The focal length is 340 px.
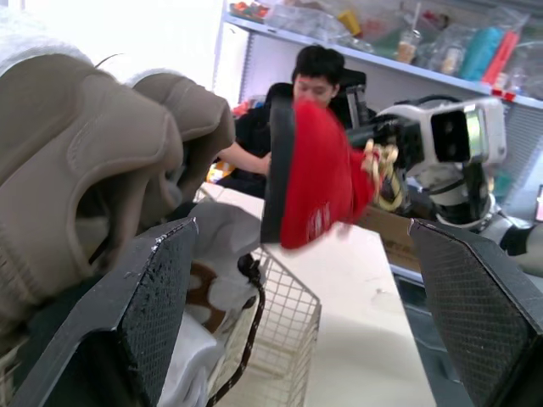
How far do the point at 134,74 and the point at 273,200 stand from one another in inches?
5.44

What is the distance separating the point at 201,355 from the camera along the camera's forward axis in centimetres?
13.5

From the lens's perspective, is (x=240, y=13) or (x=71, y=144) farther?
(x=240, y=13)

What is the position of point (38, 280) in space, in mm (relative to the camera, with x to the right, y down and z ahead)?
(-93, 31, 131)

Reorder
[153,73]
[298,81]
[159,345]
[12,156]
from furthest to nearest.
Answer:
[298,81]
[153,73]
[12,156]
[159,345]

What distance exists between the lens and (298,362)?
1.283 feet

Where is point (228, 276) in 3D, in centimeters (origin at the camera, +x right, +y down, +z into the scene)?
(-2.9, 4.9, 22.1)

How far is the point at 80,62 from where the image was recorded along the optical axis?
151mm

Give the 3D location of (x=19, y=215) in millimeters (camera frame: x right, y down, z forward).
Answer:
(-94, 5, 123)

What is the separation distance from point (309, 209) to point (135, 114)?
9.1cm

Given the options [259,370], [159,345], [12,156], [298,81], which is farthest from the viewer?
[298,81]

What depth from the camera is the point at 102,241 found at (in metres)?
0.170

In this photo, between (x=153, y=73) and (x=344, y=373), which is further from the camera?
(x=344, y=373)

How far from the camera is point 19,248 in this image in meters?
0.124

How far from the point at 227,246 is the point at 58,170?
4.44 inches

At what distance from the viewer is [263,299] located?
247mm

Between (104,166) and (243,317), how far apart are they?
0.164 m

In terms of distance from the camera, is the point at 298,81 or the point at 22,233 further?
the point at 298,81

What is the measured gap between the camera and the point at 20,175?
0.122 metres

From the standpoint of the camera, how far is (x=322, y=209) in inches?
6.79

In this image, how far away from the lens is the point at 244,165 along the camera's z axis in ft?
3.716

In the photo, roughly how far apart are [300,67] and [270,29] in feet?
1.486

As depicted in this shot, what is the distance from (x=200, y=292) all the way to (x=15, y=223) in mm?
123
